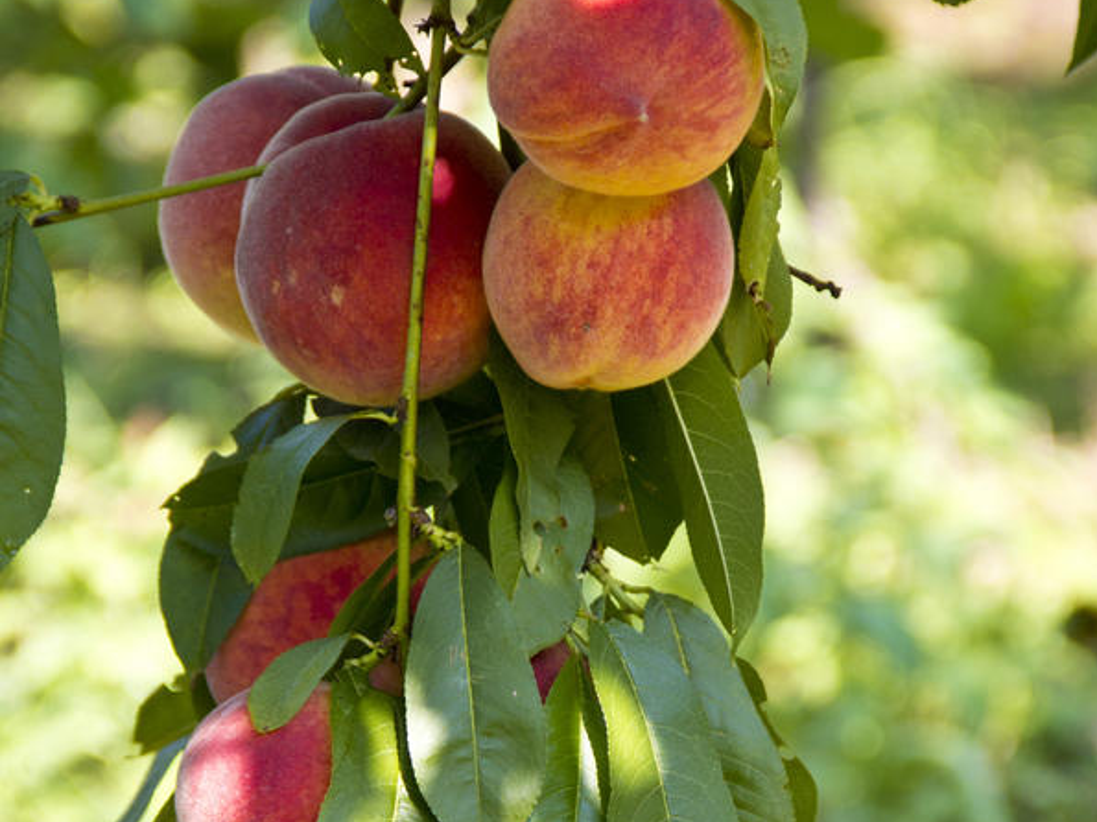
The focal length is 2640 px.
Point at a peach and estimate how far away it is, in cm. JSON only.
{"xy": [364, 253], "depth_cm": 67.9}
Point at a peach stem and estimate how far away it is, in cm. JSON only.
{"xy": [415, 317], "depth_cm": 65.9}
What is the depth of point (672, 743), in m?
0.655
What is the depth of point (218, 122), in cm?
76.1
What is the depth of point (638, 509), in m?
0.723
